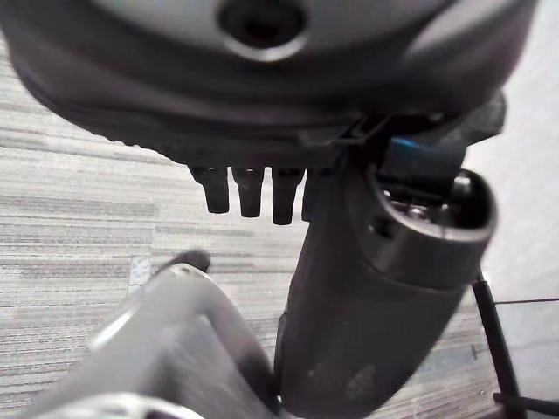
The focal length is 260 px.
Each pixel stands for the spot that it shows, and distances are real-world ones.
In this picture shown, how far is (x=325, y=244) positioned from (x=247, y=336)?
14.4 centimetres

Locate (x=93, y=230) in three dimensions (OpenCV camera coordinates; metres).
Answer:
(-0.389, 0.025, 0.542)

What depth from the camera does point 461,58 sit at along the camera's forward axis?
0.148ft

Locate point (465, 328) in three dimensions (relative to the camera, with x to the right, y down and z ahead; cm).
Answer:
(63.3, 38.1, 89.9)

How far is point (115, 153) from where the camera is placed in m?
0.61

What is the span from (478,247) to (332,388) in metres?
0.08

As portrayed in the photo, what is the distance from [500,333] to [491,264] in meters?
0.21

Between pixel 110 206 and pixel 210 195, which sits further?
pixel 110 206

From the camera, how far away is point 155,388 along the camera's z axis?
5.00 inches

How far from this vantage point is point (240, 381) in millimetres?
158

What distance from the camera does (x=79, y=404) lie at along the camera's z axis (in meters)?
0.11

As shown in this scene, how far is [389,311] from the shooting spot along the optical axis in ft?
0.25

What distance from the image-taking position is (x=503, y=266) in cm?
82.1

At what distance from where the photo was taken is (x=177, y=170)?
65.9 cm

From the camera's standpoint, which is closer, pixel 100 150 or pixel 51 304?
pixel 51 304

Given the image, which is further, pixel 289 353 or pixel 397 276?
pixel 289 353

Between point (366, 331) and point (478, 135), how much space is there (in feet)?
0.21

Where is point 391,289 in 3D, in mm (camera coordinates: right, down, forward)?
(30, 19, 71)

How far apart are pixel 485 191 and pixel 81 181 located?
69.3cm

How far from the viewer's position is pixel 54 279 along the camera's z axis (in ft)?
1.61

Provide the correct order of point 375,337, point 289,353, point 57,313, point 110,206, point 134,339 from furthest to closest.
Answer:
1. point 110,206
2. point 57,313
3. point 134,339
4. point 289,353
5. point 375,337

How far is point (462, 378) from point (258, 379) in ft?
3.22

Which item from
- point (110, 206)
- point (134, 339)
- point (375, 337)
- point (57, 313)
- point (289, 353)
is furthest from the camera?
point (110, 206)
